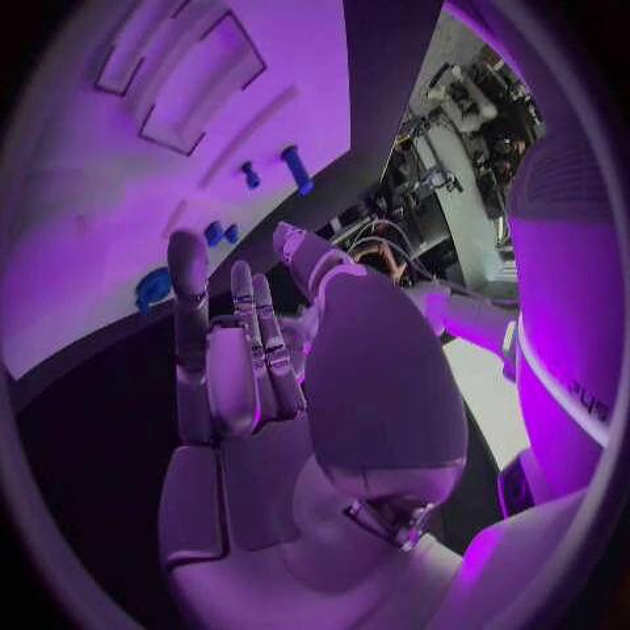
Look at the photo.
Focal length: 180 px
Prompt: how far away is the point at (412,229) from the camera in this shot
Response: Approximately 117.7 cm.

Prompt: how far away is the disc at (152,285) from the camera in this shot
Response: Approximately 18.0 cm.

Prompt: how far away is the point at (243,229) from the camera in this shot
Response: Approximately 27.5 cm.

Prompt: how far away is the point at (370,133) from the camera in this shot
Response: Approximately 21.0 cm.

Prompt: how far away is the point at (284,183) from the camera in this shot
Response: Approximately 22.1 cm.

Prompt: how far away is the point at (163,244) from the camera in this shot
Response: Approximately 15.4 cm.

